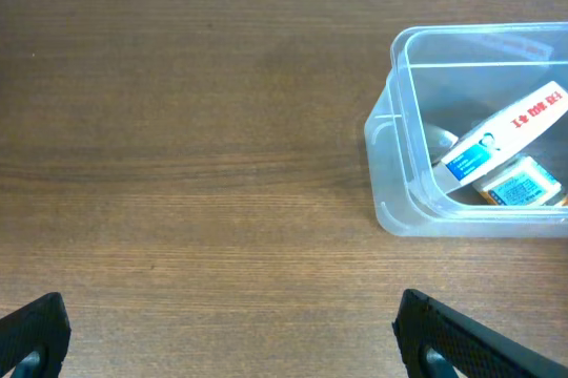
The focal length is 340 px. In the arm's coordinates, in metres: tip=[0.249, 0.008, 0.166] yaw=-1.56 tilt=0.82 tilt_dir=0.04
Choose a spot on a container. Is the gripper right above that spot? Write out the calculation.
Container: at (469, 67)
Spot straight below the gripper: (240, 316)
Error right in the image ≈ 0.172 m
Error up in the image ≈ 0.176 m
Image right, in the arm's axes = (cos(yaw), sin(yaw)) = (cos(-1.56), sin(-1.56)) = (0.011, -1.000)
Image up, in the arm's axes = (-sin(yaw), cos(yaw)) = (1.000, 0.011)
Move = error right · image right + error up · image up = 0.172 · (0.011, -1.000) + 0.176 · (1.000, 0.011) = (0.178, -0.170) m
New position = tip + move = (0.249, 0.008) + (0.178, -0.170) = (0.427, -0.162) m
Length of the move = √(0.178² + (-0.170)²) = 0.246 m
Lined up (within 0.02 m)? 0.246 ≥ 0.02, so no
